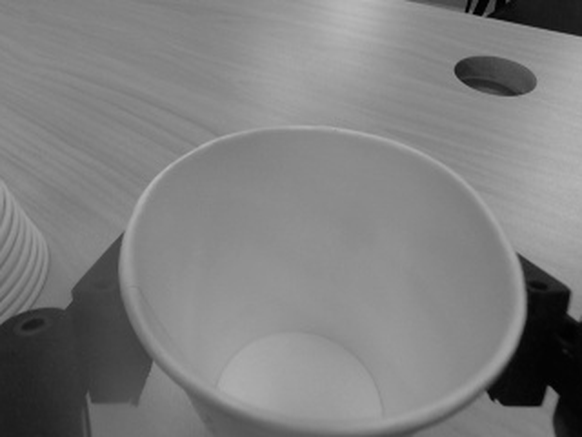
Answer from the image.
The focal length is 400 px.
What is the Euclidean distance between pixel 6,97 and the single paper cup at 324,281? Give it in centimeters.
25.7 cm
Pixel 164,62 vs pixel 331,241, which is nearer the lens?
Pixel 331,241
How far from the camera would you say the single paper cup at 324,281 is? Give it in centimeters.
10.9 cm
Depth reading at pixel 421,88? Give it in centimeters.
25.7 cm
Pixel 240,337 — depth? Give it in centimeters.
11.7 cm
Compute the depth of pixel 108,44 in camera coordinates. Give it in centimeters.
29.2 cm
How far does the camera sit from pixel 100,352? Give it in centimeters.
6.6 cm
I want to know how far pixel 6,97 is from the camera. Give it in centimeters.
24.5 cm
